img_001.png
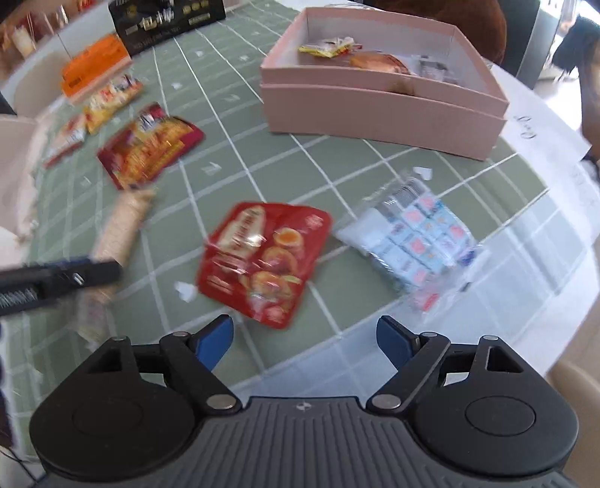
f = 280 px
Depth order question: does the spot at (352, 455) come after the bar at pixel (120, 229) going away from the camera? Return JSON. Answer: {"answer": false}
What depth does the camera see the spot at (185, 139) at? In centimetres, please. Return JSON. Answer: {"answer_cm": 24.3}
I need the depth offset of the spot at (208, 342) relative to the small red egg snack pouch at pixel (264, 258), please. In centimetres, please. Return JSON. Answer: {"answer_cm": -7.5}
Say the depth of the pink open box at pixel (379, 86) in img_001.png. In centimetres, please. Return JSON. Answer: {"answer_cm": 17.8}
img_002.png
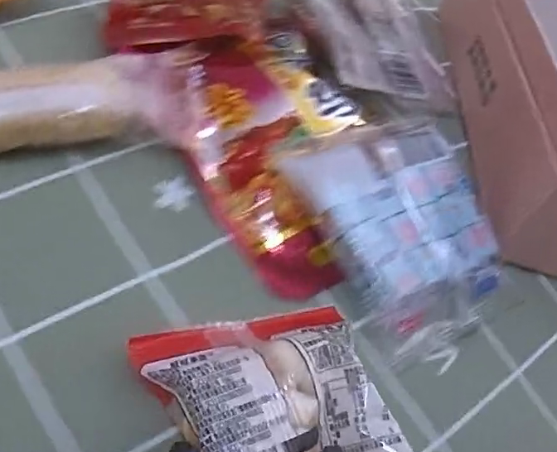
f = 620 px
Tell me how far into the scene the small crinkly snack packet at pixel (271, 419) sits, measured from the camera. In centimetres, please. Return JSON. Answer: {"answer_cm": 14.2}
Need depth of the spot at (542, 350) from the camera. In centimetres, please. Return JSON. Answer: {"answer_cm": 23.5}
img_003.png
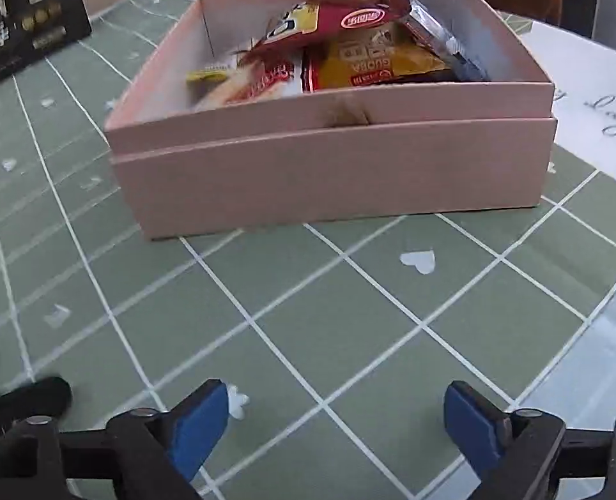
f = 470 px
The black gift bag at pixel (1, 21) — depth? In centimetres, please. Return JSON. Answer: {"answer_cm": 48.6}
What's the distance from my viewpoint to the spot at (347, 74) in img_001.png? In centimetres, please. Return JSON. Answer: {"answer_cm": 17.5}
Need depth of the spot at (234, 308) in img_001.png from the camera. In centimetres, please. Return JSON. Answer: {"answer_cm": 17.0}
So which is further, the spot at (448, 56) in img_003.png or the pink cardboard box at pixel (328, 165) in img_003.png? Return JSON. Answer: {"answer": "spot at (448, 56) in img_003.png"}
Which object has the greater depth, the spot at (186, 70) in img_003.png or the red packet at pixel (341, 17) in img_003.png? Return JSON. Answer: {"answer": "spot at (186, 70) in img_003.png"}
